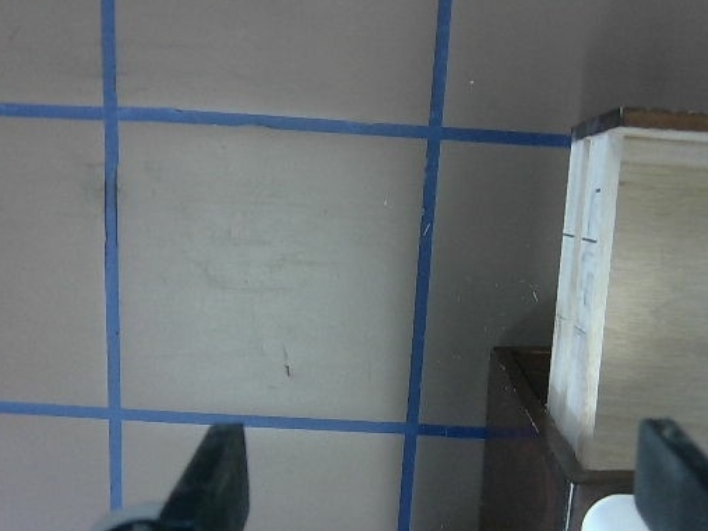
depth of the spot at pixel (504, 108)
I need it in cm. The depth is 47.8 cm.
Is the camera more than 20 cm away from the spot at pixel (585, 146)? Yep
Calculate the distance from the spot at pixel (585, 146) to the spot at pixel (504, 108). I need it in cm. Just about 13.4 cm.
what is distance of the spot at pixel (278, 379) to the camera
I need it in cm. Maybe 52.4 cm.
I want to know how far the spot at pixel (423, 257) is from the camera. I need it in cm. Its depth is about 50.1 cm.
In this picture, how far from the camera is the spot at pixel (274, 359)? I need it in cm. Its depth is about 52.1 cm.
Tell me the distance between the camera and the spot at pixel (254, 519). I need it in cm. About 54.7 cm from the camera.
